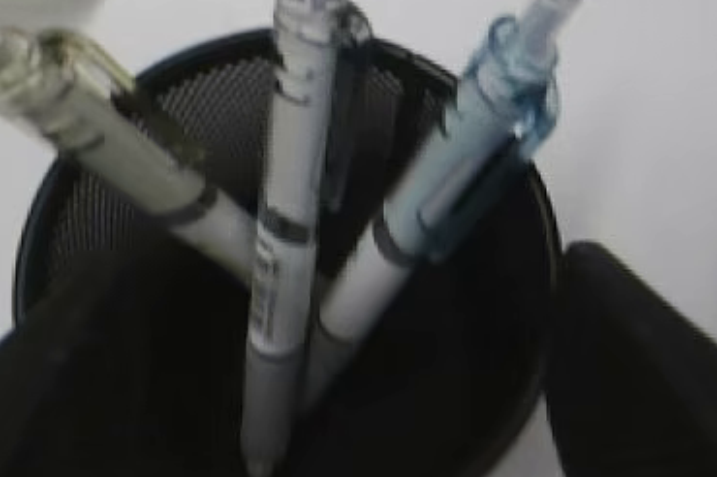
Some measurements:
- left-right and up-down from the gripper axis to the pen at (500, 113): 2 centimetres to the right, 2 centimetres up
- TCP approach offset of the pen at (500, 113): 2 centimetres
